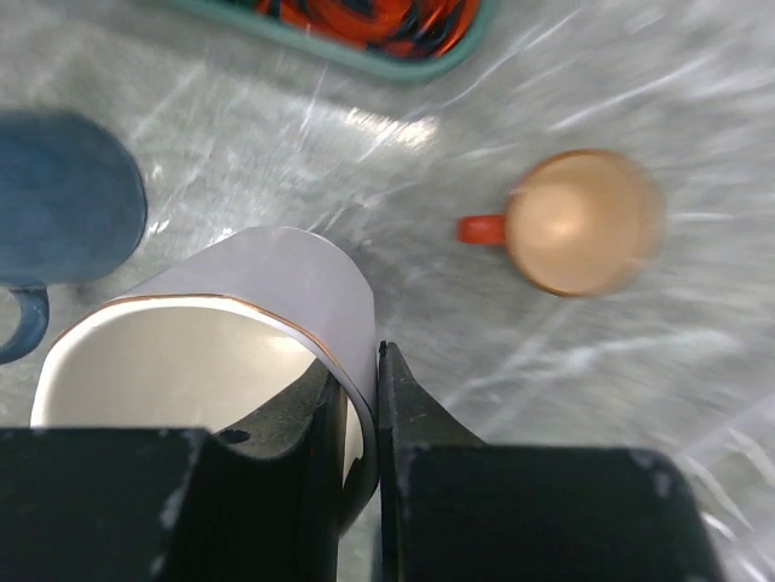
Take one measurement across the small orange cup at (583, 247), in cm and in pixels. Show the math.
Actual size ≈ 6.6 cm
Opposite edges: (528, 171), (613, 289)
Size in pixels = sqrt((613 - 528)^2 + (289 - 171)^2) = 145 px
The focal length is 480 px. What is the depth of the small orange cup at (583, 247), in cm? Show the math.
Depth = focal length * actual size / size in pixels = 480 * 6.6 / 145 = 21.8 cm
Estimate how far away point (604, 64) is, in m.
0.24
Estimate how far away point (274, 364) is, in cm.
17.8
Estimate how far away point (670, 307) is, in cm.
26.9
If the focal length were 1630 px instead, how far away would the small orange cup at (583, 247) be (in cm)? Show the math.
Depth = focal length * actual size / size in pixels = 1630 * 6.6 / 145 = 74.2 cm
